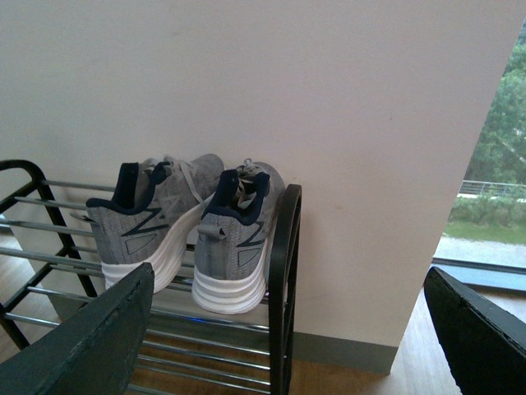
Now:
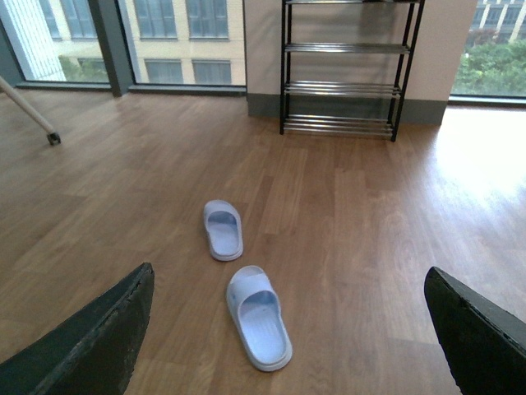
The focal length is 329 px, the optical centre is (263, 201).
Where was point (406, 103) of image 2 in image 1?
hidden
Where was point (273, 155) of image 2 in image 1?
hidden
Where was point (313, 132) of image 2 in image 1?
hidden
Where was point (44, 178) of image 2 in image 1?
hidden
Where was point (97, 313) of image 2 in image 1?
on the gripper
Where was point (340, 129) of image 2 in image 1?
hidden
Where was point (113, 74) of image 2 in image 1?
hidden
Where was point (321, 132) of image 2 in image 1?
hidden
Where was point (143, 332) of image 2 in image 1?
on the gripper
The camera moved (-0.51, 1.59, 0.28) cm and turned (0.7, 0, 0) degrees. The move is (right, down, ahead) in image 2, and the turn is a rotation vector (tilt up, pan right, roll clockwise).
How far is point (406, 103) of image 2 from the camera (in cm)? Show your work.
Match in image 1: hidden, so can't triangulate
Estimated depth ≈ 160.2 cm
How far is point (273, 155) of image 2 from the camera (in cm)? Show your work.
Match in image 1: hidden, so can't triangulate
Estimated depth ≈ 140.2 cm
